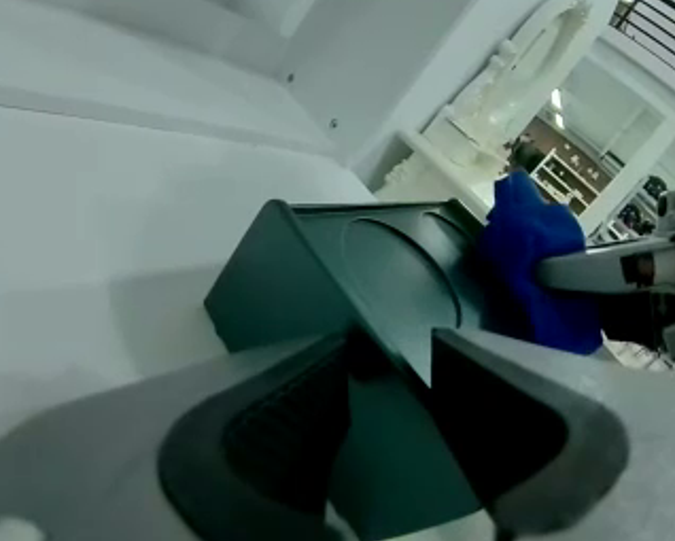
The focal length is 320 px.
When the point at (113, 22) and the point at (132, 376) are compared by camera distance, the farther is the point at (113, 22).
Comparing the point at (506, 107) and the point at (270, 295), the smaller distance from the camera belongs to the point at (270, 295).
From where the picture was taken, the point at (442, 153) is about 91.5 centimetres away.
Going straight from the point at (427, 444) to the point at (442, 153) covers 94.4 centimetres.
The camera is separated from the point at (308, 319) by 14.0 centimetres.
